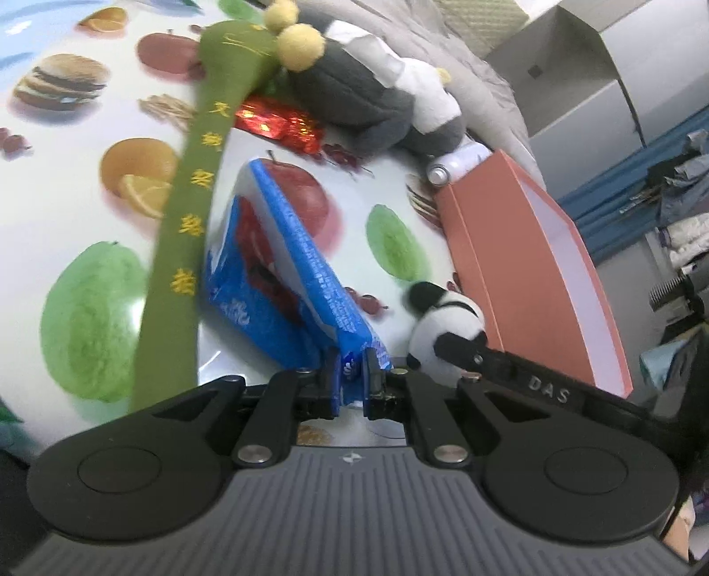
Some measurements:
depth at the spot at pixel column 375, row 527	1.6 in
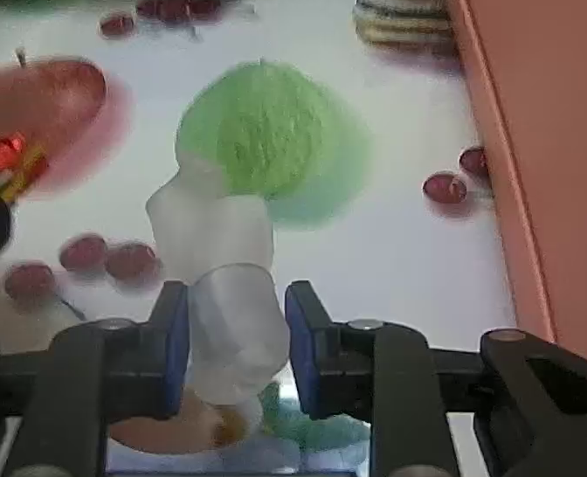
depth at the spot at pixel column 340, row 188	10.9 in
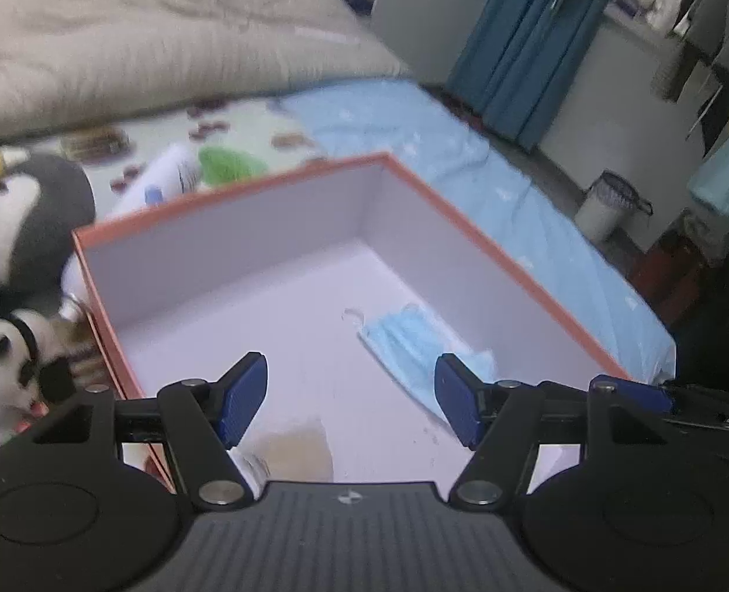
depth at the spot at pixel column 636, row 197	69.1 in
